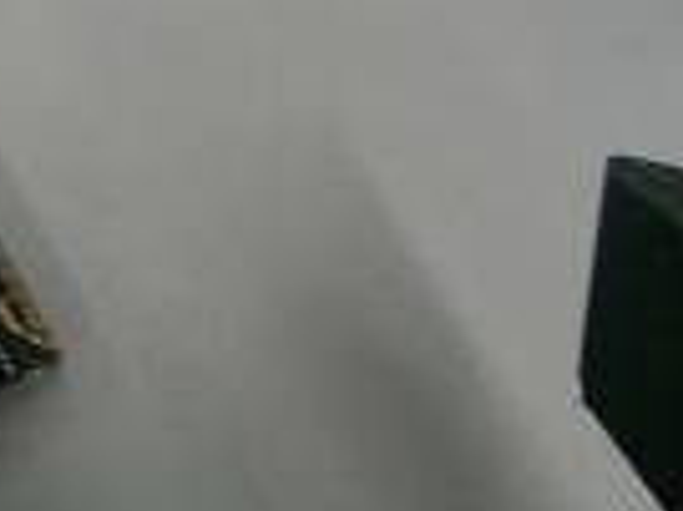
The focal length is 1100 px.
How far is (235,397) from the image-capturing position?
14.1 cm

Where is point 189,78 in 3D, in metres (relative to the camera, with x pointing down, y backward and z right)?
(-0.024, -0.148, -0.021)

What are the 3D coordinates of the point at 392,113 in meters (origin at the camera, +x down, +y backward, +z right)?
(-0.019, -0.149, 0.006)

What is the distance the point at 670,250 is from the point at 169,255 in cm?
7.2

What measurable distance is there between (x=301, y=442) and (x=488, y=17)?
6.2 cm

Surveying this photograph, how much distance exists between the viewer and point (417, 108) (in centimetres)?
14.9

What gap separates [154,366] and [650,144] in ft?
0.232

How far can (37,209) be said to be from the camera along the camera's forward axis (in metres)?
0.144

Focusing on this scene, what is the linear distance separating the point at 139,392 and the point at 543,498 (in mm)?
51

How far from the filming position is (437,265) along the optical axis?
0.146 m

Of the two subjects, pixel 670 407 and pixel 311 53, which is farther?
pixel 311 53

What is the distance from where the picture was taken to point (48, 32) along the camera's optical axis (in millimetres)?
148

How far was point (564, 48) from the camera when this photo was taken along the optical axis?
0.499ft

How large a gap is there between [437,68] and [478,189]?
0.057 feet

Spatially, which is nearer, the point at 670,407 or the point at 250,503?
the point at 670,407

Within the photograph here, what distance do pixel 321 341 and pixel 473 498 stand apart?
0.026 metres

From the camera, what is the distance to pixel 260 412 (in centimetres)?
14.1

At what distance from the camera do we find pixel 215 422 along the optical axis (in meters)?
0.140

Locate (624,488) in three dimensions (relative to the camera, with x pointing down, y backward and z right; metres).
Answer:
(0.028, -0.142, 0.034)

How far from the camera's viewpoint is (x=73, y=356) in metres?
0.141

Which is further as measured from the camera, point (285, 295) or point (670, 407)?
point (285, 295)
